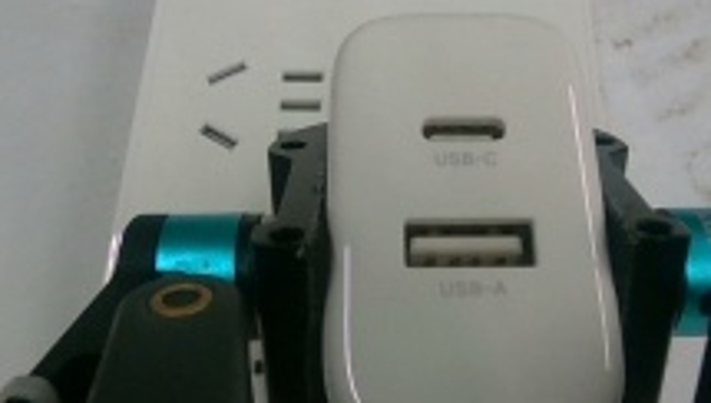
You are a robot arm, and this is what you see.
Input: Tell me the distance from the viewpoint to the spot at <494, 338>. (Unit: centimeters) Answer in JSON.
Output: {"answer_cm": 8.2}
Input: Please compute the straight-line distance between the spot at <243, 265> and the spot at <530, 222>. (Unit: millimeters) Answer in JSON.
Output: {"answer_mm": 36}
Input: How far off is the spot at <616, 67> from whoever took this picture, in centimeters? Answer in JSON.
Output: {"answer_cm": 17.1}
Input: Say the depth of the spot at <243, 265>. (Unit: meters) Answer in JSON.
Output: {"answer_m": 0.089}
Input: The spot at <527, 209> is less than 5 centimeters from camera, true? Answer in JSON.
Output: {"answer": false}
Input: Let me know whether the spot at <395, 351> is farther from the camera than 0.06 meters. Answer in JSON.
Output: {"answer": true}
